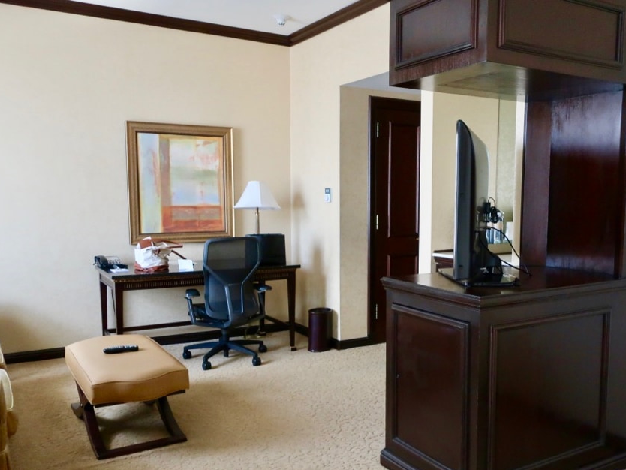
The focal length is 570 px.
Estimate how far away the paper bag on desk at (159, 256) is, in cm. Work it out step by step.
Edges: (134, 257), (185, 257)
Physical size across the line of sight ~ 38.5 cm
Size in pixels = 185 - 134 = 51 px
Distance from the camera = focal length * physical size / size in pixels = 570 * 38.5 / 51 = 430.3 cm
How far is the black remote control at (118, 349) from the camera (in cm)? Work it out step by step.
Edges: (102, 351), (139, 347)
Physical size across the line of sight ~ 20.4 cm
Size in pixels = sqrt((139 - 102)**2 + (351 - 347)**2) = 37 px
Distance from the camera = focal length * physical size / size in pixels = 570 * 20.4 / 37 = 314.3 cm
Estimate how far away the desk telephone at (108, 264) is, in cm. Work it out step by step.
Edges: (93, 261), (127, 267)
Physical size across the line of sight ~ 26.8 cm
Size in pixels = sqrt((127 - 93)**2 + (267 - 261)**2) = 35 px
Distance from the camera = focal length * physical size / size in pixels = 570 * 26.8 / 35 = 436.5 cm
